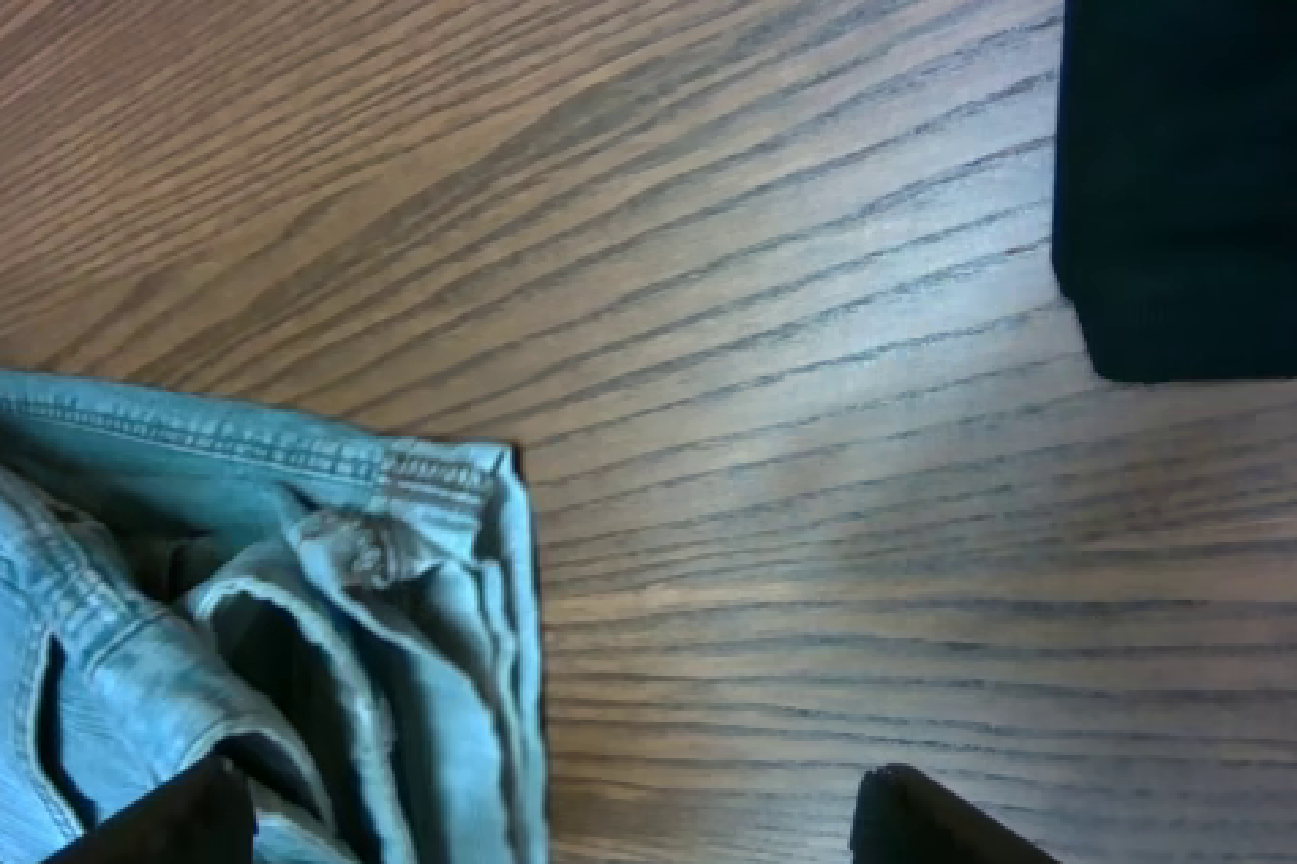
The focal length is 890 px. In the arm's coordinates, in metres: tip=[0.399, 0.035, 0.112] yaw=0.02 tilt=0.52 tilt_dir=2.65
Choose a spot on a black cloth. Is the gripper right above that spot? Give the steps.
Black cloth: pixel (1246, 104)
Spot straight below the gripper: (791, 556)
Error right in the image ~ 0.073 m
Error up in the image ~ 0.090 m
Image right, in the arm's axes = (cos(yaw), sin(yaw)) = (cos(0.02), sin(0.02)) = (1.000, 0.020)
Image up, in the arm's axes = (-sin(yaw), cos(yaw)) = (-0.020, 1.000)
Move = error right * image right + error up * image up = 0.073 * (1.000, 0.020) + 0.090 * (-0.020, 1.000) = (0.071, 0.091) m
New position = tip + move = (0.399, 0.035) + (0.071, 0.091) = (0.470, 0.126) m
Length of the move = sqrt(0.071**2 + 0.091**2) = 0.115 m
Lined up (within 0.02 m)? 0.115 >= 0.02, so no
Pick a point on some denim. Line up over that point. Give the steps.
Denim: pixel (162, 557)
Spot straight below the gripper: (791, 556)
Error right in the image ~ -0.183 m
Error up in the image ~ -0.018 m
Image right, in the arm's axes = (cos(yaw), sin(yaw)) = (cos(0.02), sin(0.02)) = (1.000, 0.020)
Image up, in the arm's axes = (-sin(yaw), cos(yaw)) = (-0.020, 1.000)
Move = error right * image right + error up * image up = -0.183 * (1.000, 0.020) + (-0.018) * (-0.020, 1.000) = (-0.183, -0.022) m
New position = tip + move = (0.399, 0.035) + (-0.183, -0.022) = (0.216, 0.013) m
Length of the move = sqrt((-0.183)**2 + (-0.022)**2) = 0.184 m
Lined up already (within 0.02 m)? 0.184 >= 0.02, so no
